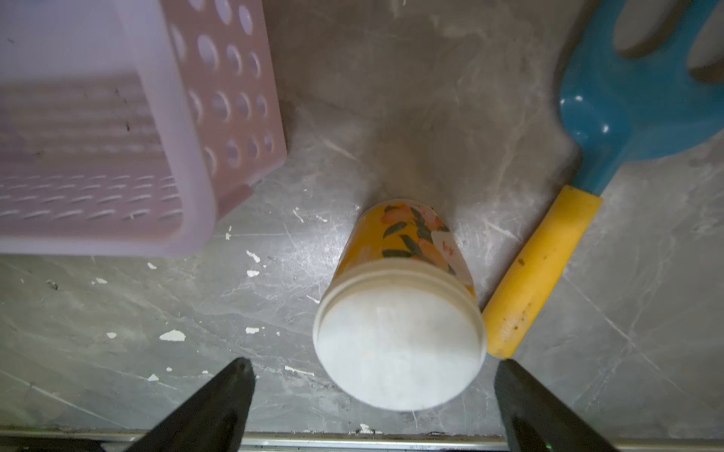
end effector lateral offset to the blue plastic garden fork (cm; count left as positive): -9
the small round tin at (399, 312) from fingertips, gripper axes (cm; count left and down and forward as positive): -1, -2, +1
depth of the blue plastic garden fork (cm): 14
